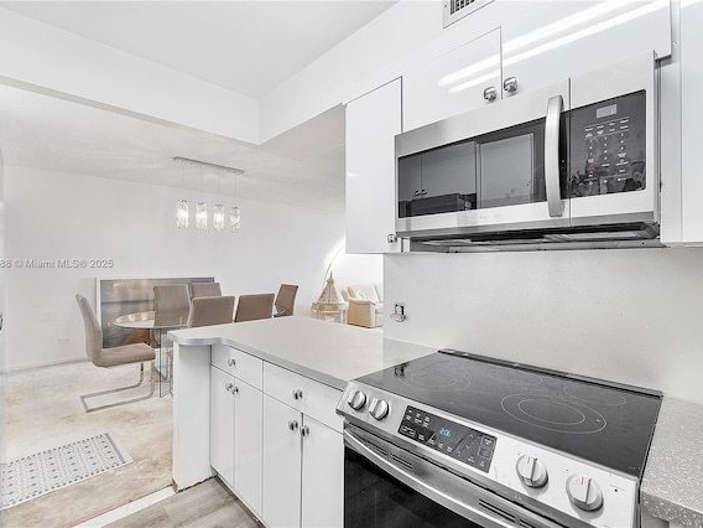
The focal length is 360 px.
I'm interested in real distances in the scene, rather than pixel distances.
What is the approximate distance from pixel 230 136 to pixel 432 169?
5.83ft

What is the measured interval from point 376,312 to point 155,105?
221 inches

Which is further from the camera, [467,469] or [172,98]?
[172,98]

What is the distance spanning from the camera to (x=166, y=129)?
318cm

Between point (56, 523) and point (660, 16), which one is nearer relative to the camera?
point (660, 16)

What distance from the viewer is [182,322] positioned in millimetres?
3897

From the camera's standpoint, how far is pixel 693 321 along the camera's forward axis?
113 cm

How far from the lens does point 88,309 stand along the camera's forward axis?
338cm

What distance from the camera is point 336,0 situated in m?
1.76

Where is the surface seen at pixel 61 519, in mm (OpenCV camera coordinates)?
(-1516, 1334, 1896)

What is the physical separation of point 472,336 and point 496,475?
2.85 feet

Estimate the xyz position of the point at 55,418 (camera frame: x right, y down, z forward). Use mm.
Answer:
(-2531, 1315, 3100)

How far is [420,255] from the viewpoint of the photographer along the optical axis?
72.9 inches

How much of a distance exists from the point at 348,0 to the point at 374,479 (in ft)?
6.70

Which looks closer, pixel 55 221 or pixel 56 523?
pixel 56 523

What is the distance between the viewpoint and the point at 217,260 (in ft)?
20.2

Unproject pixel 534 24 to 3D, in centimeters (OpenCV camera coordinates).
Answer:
(58, -77, 117)

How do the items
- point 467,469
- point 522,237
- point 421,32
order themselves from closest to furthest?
1. point 467,469
2. point 522,237
3. point 421,32

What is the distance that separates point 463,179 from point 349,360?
86 cm

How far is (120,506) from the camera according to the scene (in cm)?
199

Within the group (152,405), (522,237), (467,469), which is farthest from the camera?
(152,405)

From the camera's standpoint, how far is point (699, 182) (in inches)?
34.6

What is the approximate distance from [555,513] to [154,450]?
8.80 feet
